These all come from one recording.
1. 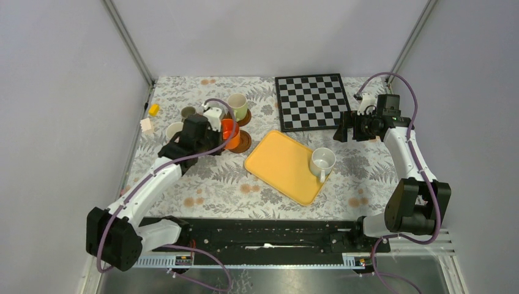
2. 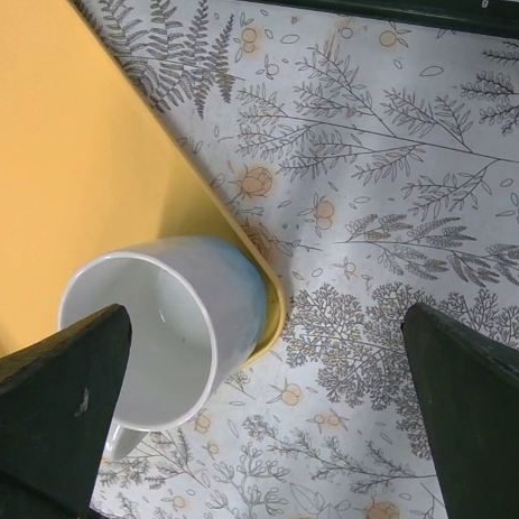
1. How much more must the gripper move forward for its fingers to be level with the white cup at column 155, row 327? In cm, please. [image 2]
8 cm.
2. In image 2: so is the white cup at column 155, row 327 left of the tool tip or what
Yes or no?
Yes.
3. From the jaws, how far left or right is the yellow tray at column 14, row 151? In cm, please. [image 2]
18 cm to the left.
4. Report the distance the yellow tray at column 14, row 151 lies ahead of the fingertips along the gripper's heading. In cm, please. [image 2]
19 cm.
